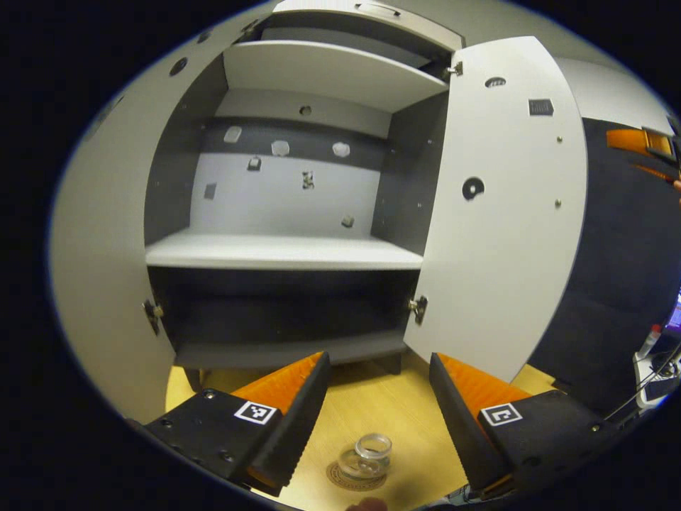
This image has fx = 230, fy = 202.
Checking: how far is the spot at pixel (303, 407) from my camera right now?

0.085 m.

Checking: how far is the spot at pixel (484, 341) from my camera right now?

0.242 m.

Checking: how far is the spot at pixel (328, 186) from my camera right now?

0.565 m.

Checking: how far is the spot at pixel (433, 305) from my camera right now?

0.341 m.

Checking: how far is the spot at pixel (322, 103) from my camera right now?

0.480 m.

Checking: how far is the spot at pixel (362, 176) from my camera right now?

0.581 m.

